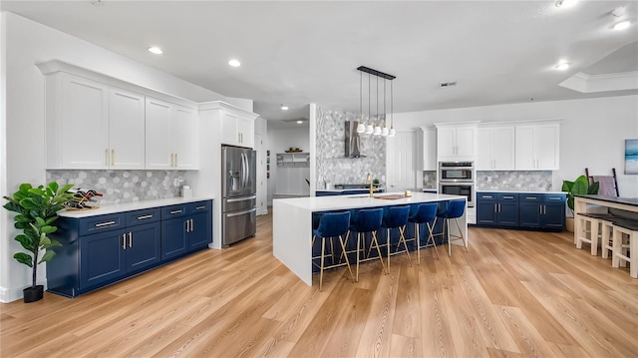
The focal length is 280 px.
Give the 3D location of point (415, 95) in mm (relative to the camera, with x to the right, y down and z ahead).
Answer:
(1968, -1713, 5707)

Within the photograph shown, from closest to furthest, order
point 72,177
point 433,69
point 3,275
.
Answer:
point 3,275 → point 72,177 → point 433,69

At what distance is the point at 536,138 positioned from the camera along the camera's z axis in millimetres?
6090

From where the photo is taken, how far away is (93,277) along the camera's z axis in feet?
9.51

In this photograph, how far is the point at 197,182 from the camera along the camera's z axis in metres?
4.72

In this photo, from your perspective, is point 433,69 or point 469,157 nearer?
point 433,69

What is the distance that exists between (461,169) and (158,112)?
19.8 ft

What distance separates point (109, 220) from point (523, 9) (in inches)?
188

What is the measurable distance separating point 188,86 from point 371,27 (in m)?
3.35

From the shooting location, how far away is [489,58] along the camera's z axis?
3.86 m

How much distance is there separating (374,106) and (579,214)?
168 inches

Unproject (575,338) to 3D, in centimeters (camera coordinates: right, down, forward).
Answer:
(196, 122, 213)

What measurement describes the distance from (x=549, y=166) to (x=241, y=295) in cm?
677

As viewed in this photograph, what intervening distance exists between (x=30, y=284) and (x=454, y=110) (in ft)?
26.4

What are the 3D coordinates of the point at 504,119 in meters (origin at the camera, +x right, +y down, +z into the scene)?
(4.37, -1.41, 6.56)

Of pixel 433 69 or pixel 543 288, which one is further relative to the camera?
pixel 433 69

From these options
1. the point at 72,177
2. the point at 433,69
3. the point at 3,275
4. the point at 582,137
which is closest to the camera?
the point at 3,275

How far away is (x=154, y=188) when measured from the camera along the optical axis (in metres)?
4.23

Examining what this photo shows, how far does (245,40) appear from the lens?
333 cm

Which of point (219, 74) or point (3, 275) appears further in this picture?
point (219, 74)

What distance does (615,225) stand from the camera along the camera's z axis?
3689mm

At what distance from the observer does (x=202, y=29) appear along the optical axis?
3.08 m

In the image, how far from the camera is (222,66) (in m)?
4.10
